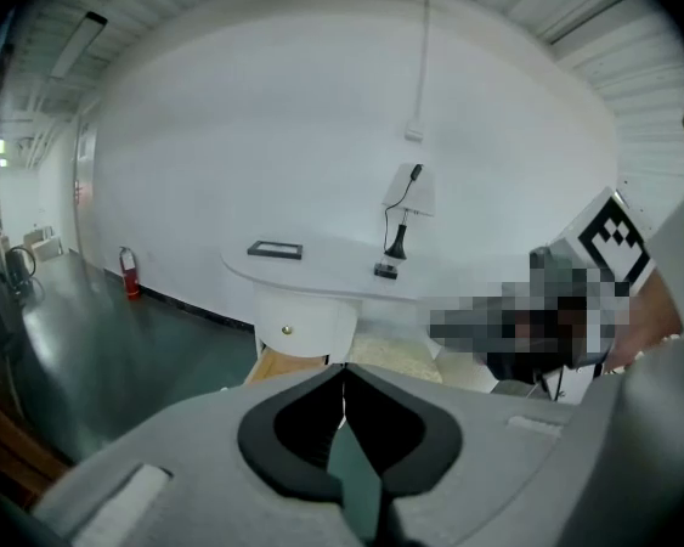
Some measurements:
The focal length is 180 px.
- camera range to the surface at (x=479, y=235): 85 cm
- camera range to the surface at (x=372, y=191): 84 cm
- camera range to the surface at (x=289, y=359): 67 cm
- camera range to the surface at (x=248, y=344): 111 cm
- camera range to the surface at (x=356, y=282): 44 cm
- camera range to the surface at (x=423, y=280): 55 cm
